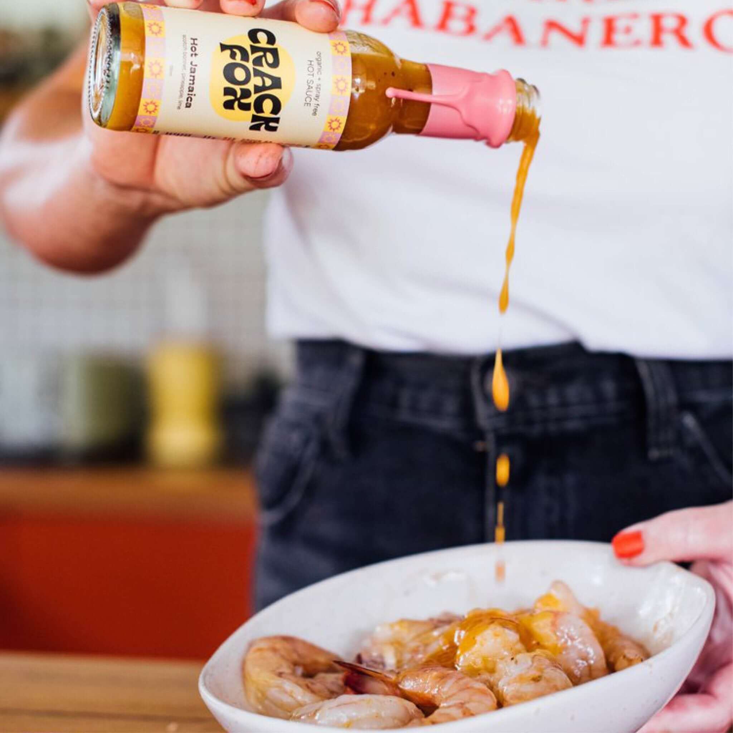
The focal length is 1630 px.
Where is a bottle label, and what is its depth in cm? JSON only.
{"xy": [242, 78], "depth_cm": 61.8}
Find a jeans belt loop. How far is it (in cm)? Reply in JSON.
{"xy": [345, 400], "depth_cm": 85.9}
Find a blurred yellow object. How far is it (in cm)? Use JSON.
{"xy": [184, 405], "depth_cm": 175.2}
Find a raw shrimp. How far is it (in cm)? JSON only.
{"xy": [428, 691], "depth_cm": 61.2}
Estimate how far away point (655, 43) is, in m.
0.783
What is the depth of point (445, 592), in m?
0.729
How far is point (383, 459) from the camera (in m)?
0.858
